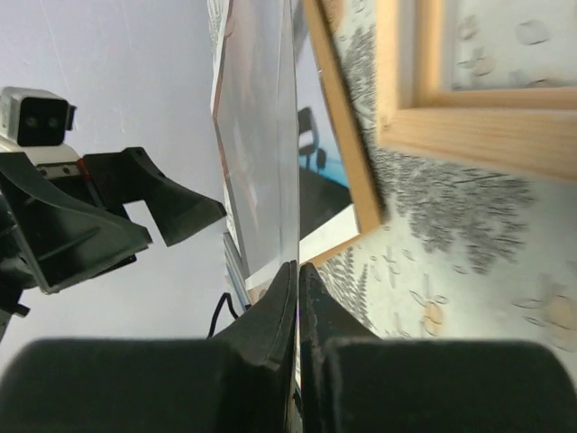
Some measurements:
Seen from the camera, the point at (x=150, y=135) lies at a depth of 65 cm.
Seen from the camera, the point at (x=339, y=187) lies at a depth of 22 cm.
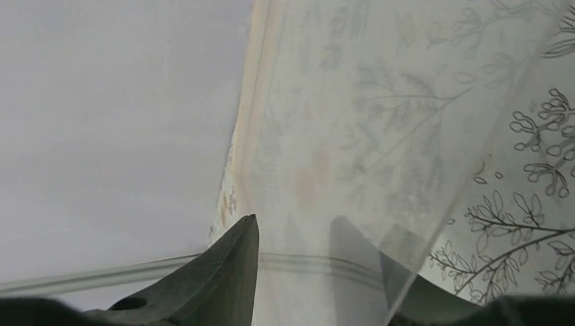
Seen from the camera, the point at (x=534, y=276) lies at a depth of 13 cm.
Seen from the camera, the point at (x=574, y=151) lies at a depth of 12 cm.
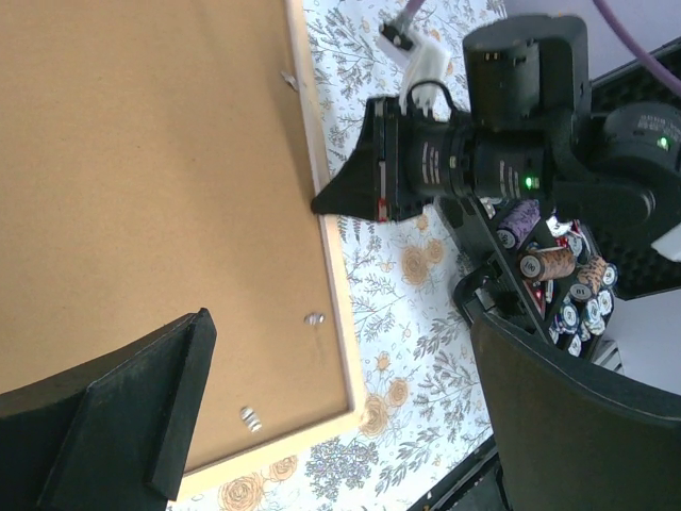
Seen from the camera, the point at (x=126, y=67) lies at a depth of 36 cm.
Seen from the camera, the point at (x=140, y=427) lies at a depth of 10 cm.
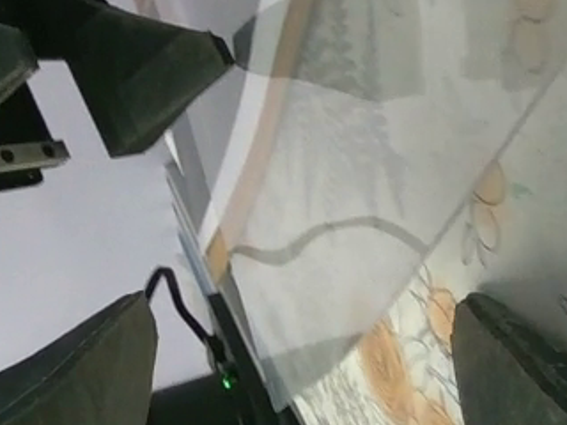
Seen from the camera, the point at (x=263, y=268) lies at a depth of 35 cm.
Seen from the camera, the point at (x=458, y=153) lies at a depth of 14 cm.
